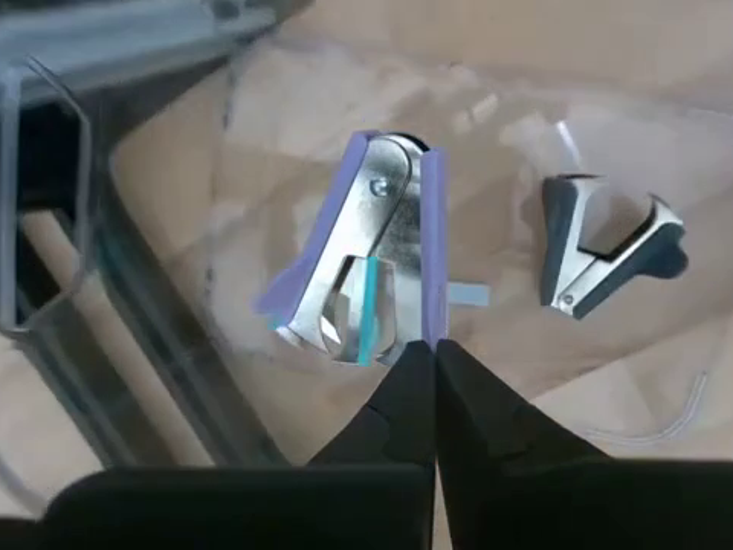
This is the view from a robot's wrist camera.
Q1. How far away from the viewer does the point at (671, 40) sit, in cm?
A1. It's 18.7 centimetres away.

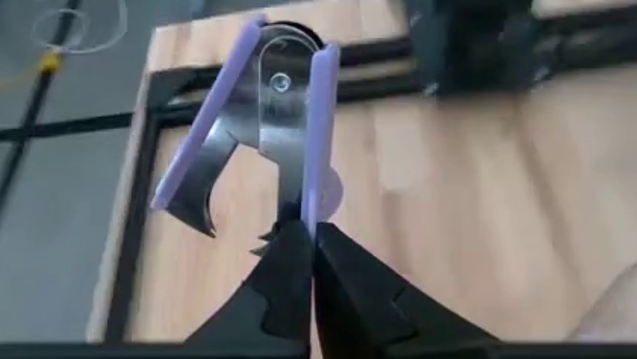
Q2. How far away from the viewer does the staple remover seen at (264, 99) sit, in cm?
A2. It's 10.0 centimetres away.

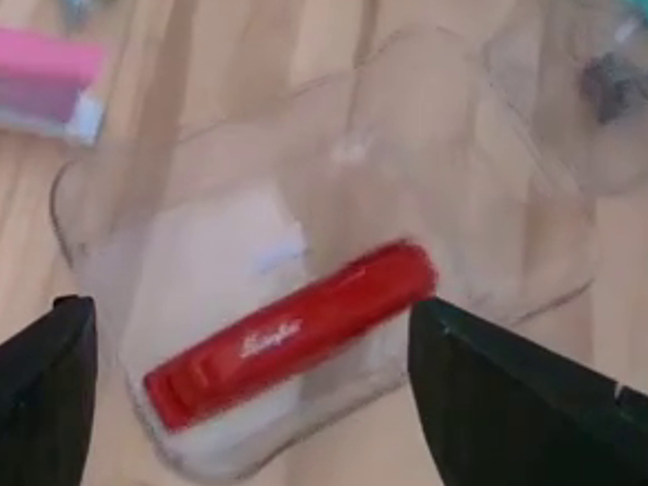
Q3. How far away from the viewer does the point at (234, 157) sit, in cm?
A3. It's 47.7 centimetres away.

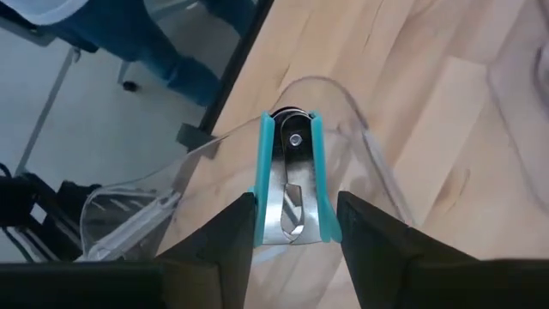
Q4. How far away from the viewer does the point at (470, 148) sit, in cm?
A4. It's 23.8 centimetres away.

